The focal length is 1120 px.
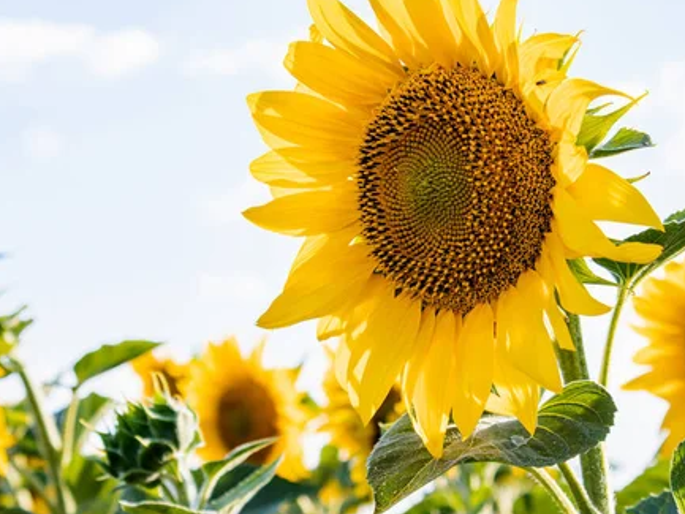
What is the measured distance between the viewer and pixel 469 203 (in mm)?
2211

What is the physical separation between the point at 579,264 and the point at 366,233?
0.52 meters

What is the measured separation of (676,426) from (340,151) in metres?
1.77

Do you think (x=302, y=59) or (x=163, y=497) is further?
(x=163, y=497)

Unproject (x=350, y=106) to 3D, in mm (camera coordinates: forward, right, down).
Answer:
(2391, 17, -319)

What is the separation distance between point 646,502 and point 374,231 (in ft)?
2.77

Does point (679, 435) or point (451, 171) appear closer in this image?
point (451, 171)

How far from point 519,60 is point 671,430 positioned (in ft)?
6.57

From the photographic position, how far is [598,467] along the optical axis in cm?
201

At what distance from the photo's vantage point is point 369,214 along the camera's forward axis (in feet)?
7.83

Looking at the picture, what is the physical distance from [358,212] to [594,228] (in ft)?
2.24

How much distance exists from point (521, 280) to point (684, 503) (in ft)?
1.59

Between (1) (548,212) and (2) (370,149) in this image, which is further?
(2) (370,149)

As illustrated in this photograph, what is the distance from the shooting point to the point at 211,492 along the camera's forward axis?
9.93 feet

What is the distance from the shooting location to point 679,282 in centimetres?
371

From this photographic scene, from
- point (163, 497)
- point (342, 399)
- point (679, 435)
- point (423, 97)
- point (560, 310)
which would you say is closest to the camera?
point (560, 310)

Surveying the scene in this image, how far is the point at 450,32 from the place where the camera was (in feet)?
7.02

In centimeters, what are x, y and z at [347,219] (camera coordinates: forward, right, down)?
(240, 1, -8)

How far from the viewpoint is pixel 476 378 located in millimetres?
2048

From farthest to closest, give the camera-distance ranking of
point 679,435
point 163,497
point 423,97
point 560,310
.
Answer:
point 679,435
point 163,497
point 423,97
point 560,310

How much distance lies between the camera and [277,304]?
7.39ft

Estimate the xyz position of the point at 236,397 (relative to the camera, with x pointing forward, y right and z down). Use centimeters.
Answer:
(496, -47, 62)

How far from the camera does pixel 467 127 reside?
221 cm
